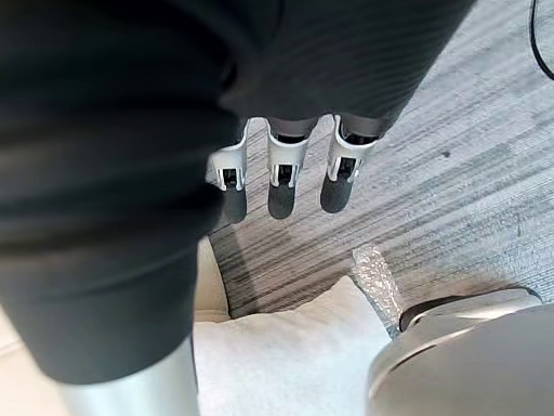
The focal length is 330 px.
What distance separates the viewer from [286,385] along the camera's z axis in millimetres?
330

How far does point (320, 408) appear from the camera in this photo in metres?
0.33

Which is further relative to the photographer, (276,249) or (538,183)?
(276,249)

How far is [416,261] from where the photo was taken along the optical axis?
562mm

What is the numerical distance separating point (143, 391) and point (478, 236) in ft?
1.94

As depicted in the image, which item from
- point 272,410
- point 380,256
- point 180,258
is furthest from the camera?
point 380,256

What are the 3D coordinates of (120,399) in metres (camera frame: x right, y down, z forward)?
(-0.030, 0.036, 0.057)

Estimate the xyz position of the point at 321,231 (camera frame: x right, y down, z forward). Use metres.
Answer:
(0.086, 0.046, 0.634)

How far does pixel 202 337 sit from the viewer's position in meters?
0.35

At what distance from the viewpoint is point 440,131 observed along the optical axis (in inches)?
23.15

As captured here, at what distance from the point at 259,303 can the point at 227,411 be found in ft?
1.17

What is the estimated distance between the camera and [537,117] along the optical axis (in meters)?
0.54

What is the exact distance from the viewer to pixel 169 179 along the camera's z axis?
5.4 centimetres

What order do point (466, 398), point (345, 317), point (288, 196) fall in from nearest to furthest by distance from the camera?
point (466, 398)
point (288, 196)
point (345, 317)

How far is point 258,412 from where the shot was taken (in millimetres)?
305

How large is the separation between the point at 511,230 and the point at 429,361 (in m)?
0.45

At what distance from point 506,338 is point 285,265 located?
50.5 centimetres

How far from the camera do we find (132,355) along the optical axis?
5.5 centimetres

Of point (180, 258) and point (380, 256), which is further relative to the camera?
point (380, 256)

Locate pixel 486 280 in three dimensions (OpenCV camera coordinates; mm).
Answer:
(326, 114, 522)

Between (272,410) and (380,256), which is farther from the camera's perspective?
(380,256)

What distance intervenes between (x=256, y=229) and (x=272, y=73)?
62.4 cm

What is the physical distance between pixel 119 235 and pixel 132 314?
0.01 m
